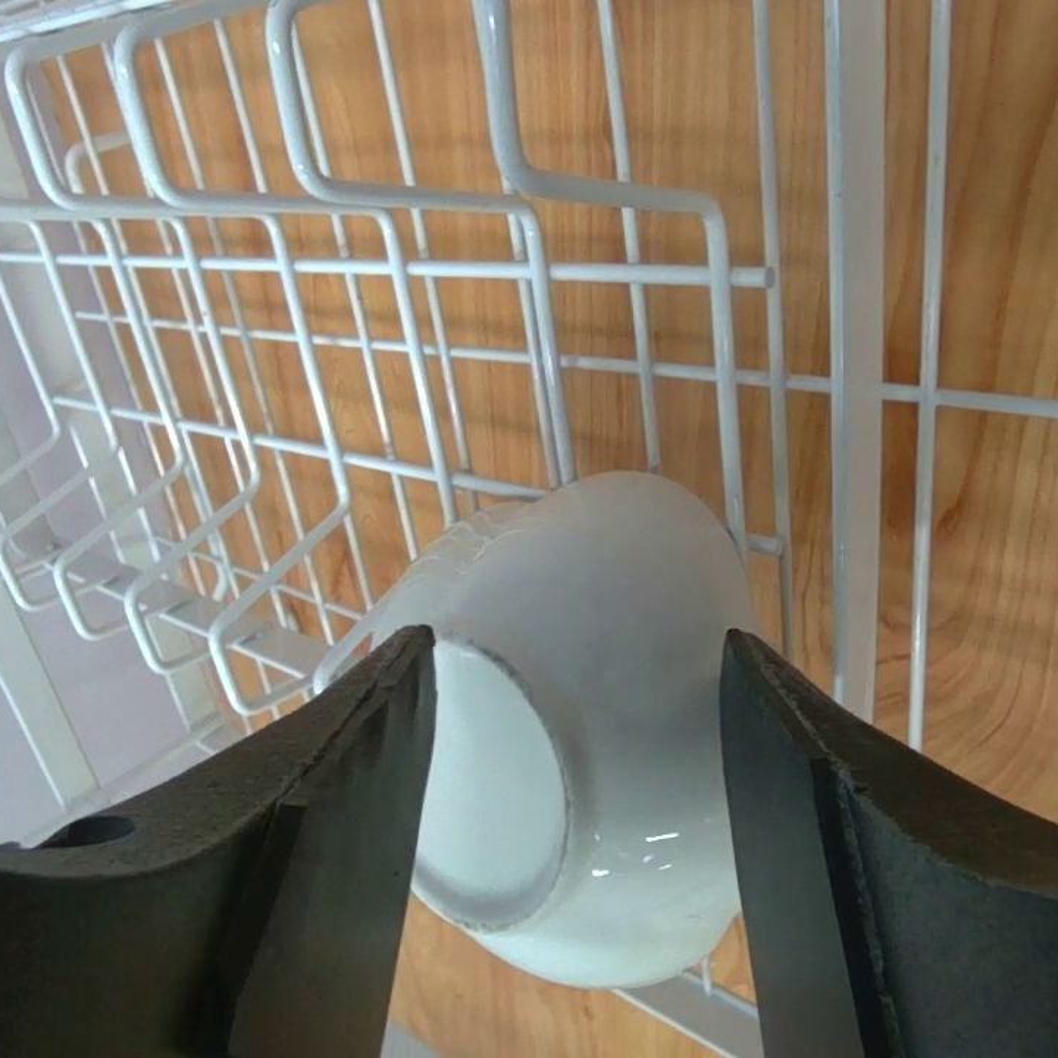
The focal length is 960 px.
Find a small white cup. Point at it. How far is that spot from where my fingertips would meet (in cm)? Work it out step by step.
Where the fingertips would meet: at (577, 660), depth: about 14.9 cm
Small white cup: at (578, 592), depth: about 14.6 cm
Forward = object depth - fingertip depth = 14.6 - 14.9 = -0.3 cm
Right of the fingertips: about 0.0 cm
Down from the fingertips: about -1.1 cm
Distance = sqrt(forward^2 + right^2 + down^2) = sqrt((-0.3)^2 + 0.0^2 + (-1.1)^2) = 1.1 cm
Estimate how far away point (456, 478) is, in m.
0.280
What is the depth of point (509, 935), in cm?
15.1
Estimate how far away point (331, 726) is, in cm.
10.2
